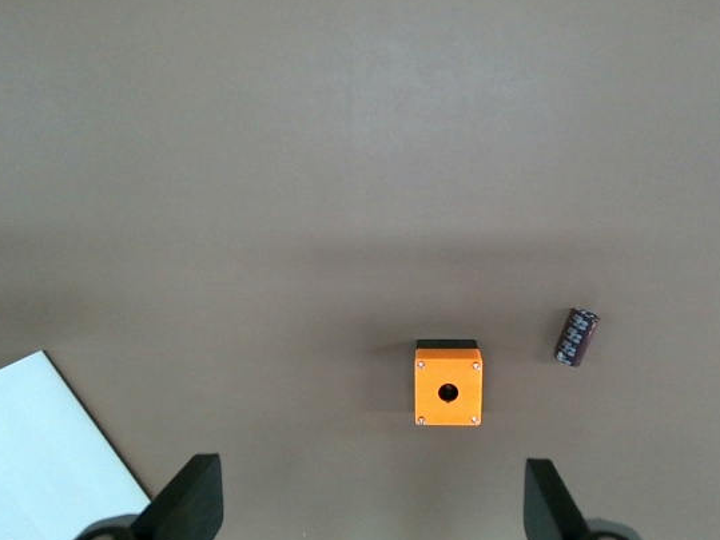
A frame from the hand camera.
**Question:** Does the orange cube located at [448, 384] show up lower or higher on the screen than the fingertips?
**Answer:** higher

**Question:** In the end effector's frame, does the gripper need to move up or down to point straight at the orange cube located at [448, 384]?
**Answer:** down

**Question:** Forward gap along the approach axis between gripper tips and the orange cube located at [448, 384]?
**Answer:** 38.8 cm

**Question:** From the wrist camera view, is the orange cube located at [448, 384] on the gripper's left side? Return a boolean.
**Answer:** false

